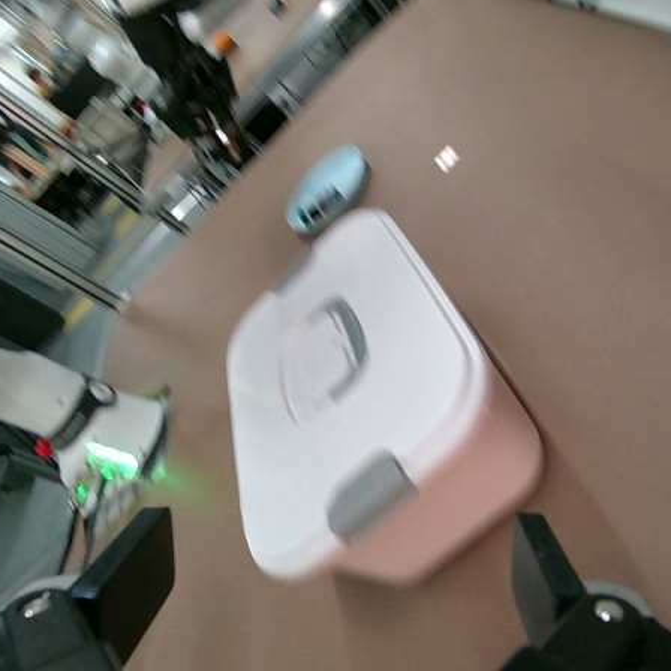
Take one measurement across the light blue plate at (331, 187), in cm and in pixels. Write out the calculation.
Physical size ≈ 18.3 cm
Opposite edges: (288, 224), (365, 159)
Size in pixels = √((365 - 288)² + (224 - 159)²) = 101 px
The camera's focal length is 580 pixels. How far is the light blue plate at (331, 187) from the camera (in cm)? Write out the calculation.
Distance from the camera = focal length · physical size / size in pixels = 580 · 18.3 / 101 = 105.1 cm
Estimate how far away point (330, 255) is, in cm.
56.6
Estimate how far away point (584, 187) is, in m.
0.630
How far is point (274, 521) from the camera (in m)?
0.409
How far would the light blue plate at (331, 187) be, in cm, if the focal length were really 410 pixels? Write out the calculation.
Distance from the camera = focal length · physical size / size in pixels = 410 · 18.3 / 101 = 74.3 cm
